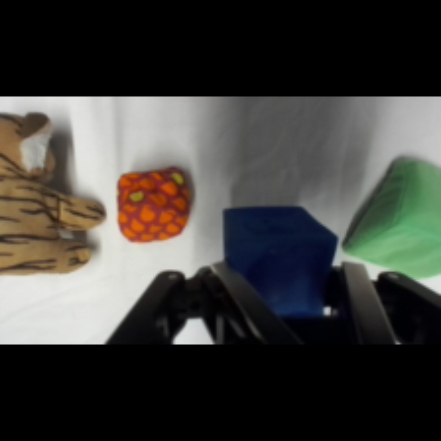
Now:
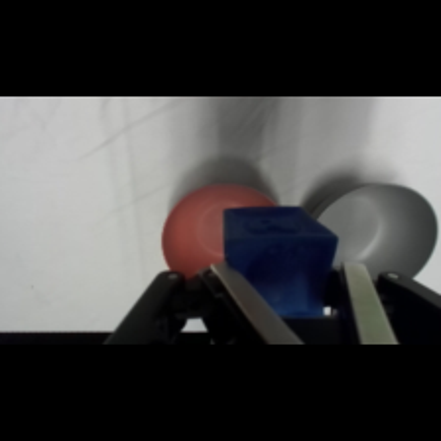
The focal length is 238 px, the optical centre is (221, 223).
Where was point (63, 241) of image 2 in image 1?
out of view
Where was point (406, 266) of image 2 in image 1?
out of view
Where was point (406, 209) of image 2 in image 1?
out of view
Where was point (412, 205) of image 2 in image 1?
out of view
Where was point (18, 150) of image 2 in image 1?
out of view
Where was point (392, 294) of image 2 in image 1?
on the gripper
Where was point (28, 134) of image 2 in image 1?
out of view
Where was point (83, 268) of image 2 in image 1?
out of view
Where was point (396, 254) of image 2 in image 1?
out of view
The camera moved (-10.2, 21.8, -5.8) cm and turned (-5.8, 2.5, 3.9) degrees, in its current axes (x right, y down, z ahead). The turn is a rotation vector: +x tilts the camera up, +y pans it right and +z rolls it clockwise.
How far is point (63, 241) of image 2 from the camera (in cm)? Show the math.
Same point in image 1: out of view, so can't triangulate
Depth ≈ 38.3 cm
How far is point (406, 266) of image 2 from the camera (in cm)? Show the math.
Same point in image 1: out of view, so can't triangulate
Depth ≈ 35.8 cm
